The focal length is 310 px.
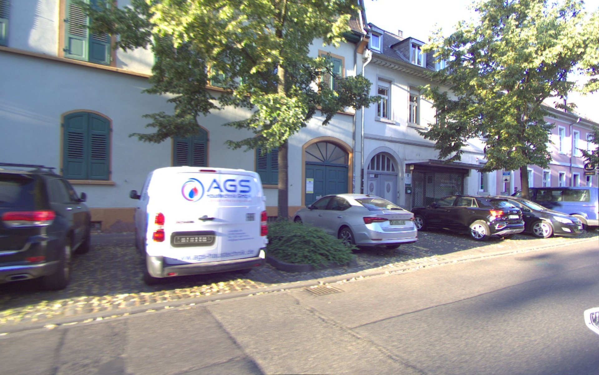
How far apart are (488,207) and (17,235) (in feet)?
38.3

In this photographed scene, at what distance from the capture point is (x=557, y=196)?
14571 millimetres

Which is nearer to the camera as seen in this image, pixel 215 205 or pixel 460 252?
pixel 215 205

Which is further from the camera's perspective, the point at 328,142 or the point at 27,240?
the point at 328,142

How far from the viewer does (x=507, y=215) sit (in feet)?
33.6

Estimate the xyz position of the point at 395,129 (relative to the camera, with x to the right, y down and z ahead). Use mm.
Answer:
(5138, -3184, 16849)

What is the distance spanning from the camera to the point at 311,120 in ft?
46.1

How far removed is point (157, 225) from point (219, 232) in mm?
860

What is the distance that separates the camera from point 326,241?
6602 millimetres

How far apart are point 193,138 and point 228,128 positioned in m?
1.40

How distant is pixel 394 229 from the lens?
7.34m

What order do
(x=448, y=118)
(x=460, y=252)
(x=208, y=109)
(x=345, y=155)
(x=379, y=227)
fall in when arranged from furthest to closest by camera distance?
(x=345, y=155) > (x=448, y=118) > (x=208, y=109) > (x=460, y=252) > (x=379, y=227)

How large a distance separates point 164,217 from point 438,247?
285 inches

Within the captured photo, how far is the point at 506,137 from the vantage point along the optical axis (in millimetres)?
14162

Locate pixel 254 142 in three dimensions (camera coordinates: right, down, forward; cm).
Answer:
(-127, -122, 819)

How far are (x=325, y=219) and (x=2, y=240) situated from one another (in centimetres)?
660

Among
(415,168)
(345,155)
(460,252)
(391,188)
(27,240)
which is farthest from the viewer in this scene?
(415,168)

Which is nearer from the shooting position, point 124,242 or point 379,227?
point 379,227

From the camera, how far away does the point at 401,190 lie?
17.1 meters

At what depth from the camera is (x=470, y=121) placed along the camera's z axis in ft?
47.4

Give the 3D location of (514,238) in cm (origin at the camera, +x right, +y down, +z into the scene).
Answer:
(720, 159, 1038)

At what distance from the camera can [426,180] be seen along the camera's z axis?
19382mm

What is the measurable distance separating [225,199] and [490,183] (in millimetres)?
22373
